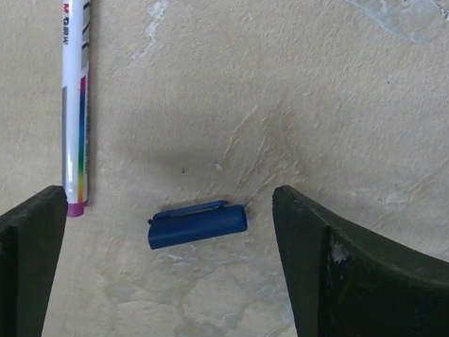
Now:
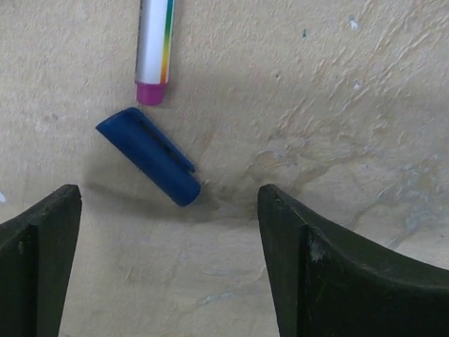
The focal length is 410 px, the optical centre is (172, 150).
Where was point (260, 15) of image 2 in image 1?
[149, 156]
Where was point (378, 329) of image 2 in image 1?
on the gripper
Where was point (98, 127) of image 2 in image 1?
hidden
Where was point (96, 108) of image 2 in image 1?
hidden
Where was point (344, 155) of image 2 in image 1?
[224, 259]
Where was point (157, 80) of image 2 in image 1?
[75, 200]
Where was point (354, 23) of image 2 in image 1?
[217, 165]
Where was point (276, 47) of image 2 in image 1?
[163, 178]
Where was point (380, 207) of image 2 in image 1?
[258, 301]
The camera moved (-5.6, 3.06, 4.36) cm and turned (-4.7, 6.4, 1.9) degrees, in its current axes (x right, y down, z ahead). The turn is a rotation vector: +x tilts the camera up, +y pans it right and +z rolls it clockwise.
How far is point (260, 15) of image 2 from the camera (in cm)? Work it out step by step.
Same point in image 1: (149, 156)
Lens distortion: small
Corrected for the turn = (149, 156) rotated by (4.7, -6.4, -1.9) degrees = (102, 124)
Disparity in x = 102 − 260 = -158 px
Pixels from centre = 102 − 172 = -70 px
Depth = (focal length × move right − pixels from centre × move ahead) ÷ disparity = (410 × (-5.6) − (-70) × 4.36) ÷ (-158) = (-2296 − (-305.2)) ÷ (-158) = -1990.8 ÷ (-158) = 12.6 cm
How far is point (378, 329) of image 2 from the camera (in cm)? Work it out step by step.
Same point in image 1: it moves with the camera, so can't triangulate
Estimated depth ≈ 6.3 cm
